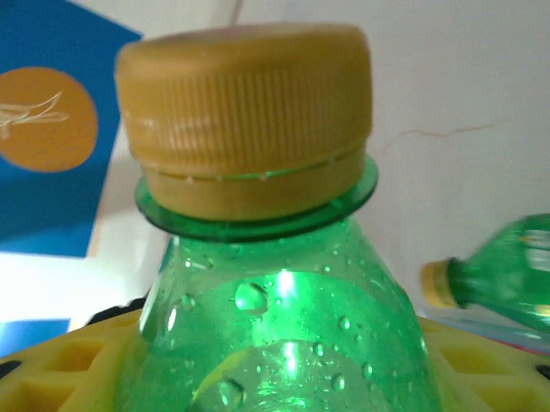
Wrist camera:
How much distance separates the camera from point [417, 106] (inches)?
Somewhere near 11.2 inches.
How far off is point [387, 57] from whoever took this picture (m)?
Maybe 0.320 metres.
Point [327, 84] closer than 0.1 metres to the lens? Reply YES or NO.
YES.
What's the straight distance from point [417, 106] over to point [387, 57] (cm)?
It's about 6.8 centimetres.
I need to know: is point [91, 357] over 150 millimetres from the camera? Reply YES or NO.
NO.
